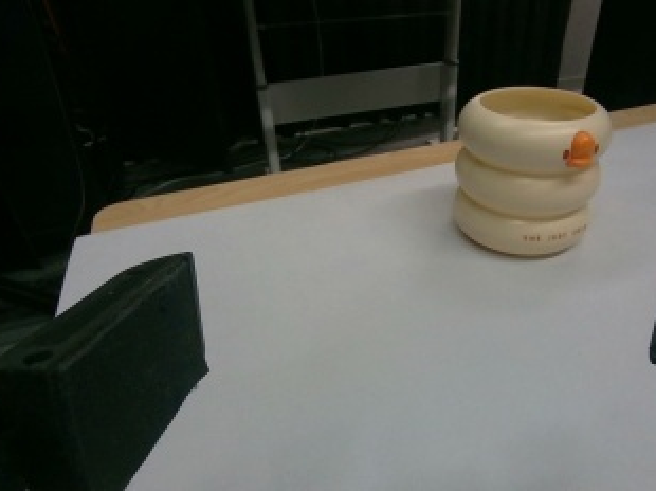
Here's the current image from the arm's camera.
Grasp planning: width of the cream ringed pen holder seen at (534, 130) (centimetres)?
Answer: That'd be about 9.6 cm.
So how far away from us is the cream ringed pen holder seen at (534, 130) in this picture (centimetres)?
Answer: Estimated at 28.4 cm.
